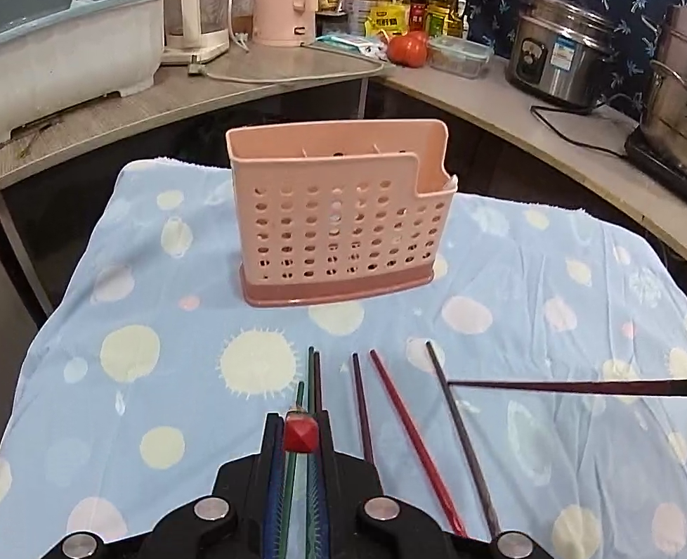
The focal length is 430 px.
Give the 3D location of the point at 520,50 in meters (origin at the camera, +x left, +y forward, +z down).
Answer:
(-0.431, 0.864, -0.543)

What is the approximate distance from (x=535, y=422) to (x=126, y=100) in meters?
0.709

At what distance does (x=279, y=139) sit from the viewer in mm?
340

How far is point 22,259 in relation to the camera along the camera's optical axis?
21.63 inches

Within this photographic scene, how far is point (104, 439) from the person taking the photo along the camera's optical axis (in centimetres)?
26.4

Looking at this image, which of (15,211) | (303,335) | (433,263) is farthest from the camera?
(15,211)

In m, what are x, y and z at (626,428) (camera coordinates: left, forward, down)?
(-0.256, 0.307, 0.124)

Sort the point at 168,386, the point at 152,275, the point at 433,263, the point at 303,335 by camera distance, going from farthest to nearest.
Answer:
the point at 433,263 → the point at 152,275 → the point at 303,335 → the point at 168,386

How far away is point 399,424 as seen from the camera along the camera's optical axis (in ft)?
1.006

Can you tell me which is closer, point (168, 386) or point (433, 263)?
point (168, 386)

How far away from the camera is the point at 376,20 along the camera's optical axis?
969 millimetres

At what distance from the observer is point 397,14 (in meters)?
0.954

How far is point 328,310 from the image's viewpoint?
38.2cm

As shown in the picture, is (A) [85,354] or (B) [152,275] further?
(B) [152,275]

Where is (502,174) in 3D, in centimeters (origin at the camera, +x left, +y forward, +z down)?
(-32.9, 83.2, -21.7)

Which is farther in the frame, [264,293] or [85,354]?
[264,293]

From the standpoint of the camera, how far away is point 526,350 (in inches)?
14.37

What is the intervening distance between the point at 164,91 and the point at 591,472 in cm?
76.6

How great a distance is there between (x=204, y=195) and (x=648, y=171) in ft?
2.668

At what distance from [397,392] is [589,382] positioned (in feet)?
0.606

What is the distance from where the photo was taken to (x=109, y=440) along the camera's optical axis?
0.264 m

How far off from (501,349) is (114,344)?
0.335 metres

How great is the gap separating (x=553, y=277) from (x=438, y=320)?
0.532 feet
